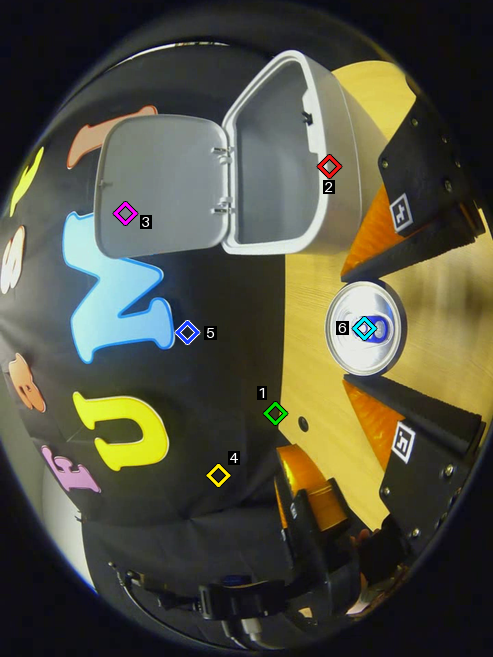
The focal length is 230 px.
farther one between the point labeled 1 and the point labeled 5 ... The point labeled 1
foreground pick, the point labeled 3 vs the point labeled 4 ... The point labeled 3
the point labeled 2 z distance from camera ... 11.4 cm
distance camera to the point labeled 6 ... 11.4 cm
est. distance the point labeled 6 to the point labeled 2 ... 11.8 cm
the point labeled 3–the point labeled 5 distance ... 31.8 cm
